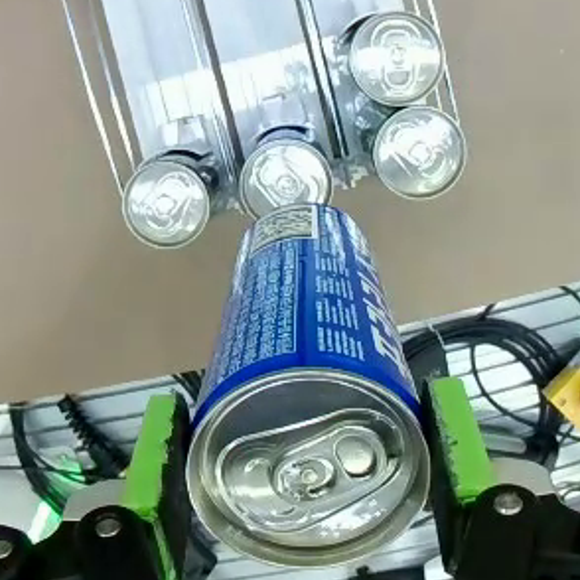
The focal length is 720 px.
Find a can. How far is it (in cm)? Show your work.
Pixel: (300, 363)
Endpoints: (202, 384), (415, 384)
Size in the image = 415 - 202 = 213 px
True size ≈ 4.2 cm
Distance from the camera = focal length × true size / size in the image = 720 × 4.2 / 213 = 14.2 cm
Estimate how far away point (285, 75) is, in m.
0.507
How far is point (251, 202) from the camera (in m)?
0.390
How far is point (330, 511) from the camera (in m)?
0.130
